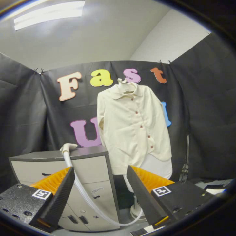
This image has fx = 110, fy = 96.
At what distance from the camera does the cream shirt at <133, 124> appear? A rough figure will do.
About 0.67 m.
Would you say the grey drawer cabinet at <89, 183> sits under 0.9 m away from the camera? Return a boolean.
True
